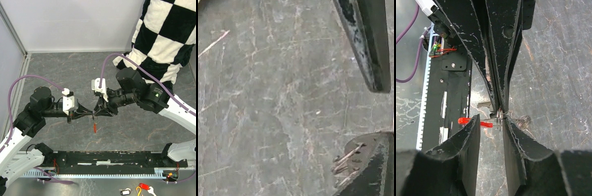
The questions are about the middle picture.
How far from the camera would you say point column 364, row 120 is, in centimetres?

47.5

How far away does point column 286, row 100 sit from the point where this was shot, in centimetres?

52.1

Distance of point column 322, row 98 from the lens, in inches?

20.0

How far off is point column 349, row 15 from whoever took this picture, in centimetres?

11.6

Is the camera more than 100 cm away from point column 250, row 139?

no

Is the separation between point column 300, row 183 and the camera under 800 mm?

yes

